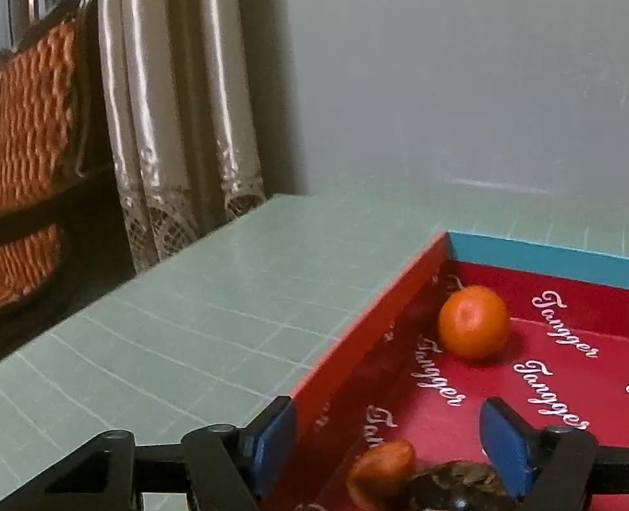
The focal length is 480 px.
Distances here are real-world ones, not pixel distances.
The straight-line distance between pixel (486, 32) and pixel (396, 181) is 226 millimetres.
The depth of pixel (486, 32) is 476 millimetres.
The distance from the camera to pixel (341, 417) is 213 millimetres.
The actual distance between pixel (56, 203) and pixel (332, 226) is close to 429 millimetres.
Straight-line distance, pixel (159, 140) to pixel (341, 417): 517 millimetres.
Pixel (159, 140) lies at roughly 617 millimetres from the camera.
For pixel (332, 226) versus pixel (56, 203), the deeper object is pixel (56, 203).
